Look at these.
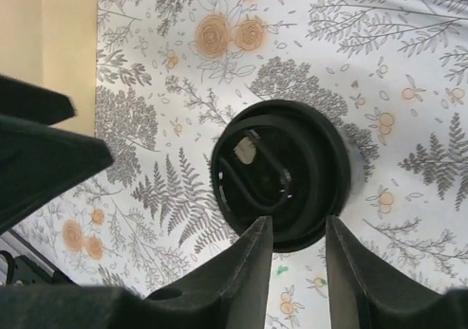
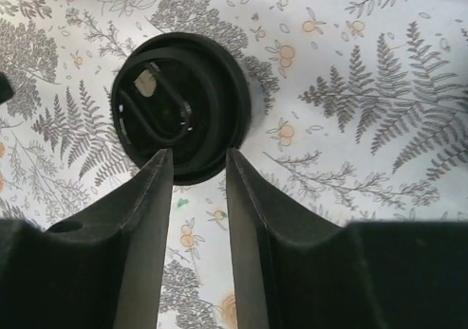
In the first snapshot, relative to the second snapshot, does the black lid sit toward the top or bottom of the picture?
bottom
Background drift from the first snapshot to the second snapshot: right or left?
left
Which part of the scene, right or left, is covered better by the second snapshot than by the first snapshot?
right
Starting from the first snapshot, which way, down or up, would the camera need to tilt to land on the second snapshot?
down
